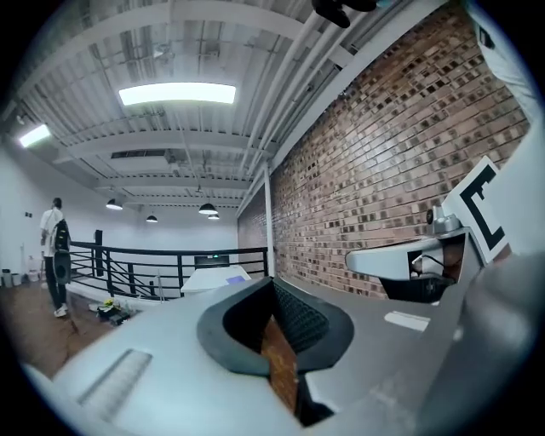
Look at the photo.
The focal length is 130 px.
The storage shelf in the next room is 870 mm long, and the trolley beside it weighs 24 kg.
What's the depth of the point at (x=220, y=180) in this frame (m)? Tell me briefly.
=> Estimated at 3.77 meters.
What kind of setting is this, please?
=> An indoor, industrial-style space
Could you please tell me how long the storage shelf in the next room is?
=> 870 mm
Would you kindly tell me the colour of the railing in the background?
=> The railing is black.
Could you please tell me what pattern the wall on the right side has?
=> A brick pattern
